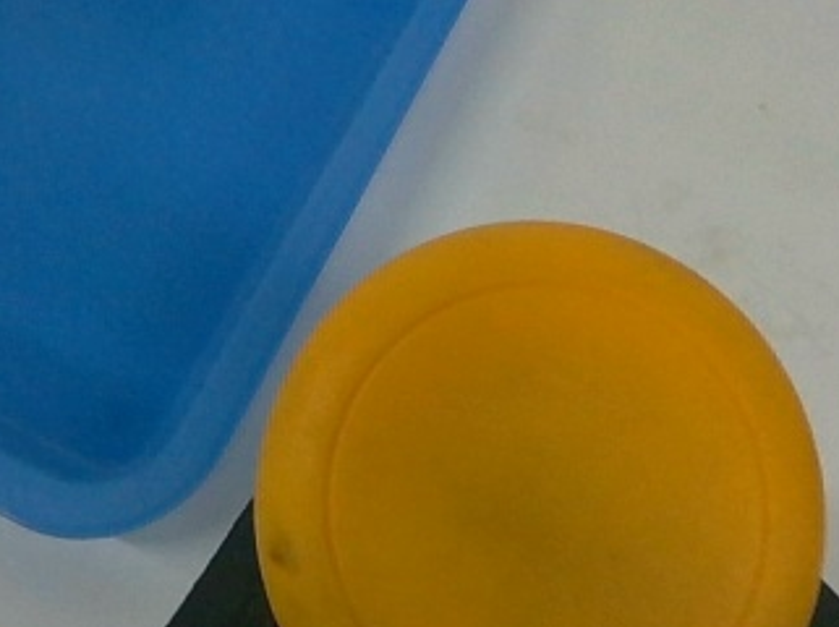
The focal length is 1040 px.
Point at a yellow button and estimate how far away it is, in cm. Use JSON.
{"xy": [539, 474], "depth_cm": 6.9}
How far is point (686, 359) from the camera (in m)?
0.071
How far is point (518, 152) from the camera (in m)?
0.354
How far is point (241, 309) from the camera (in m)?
0.313
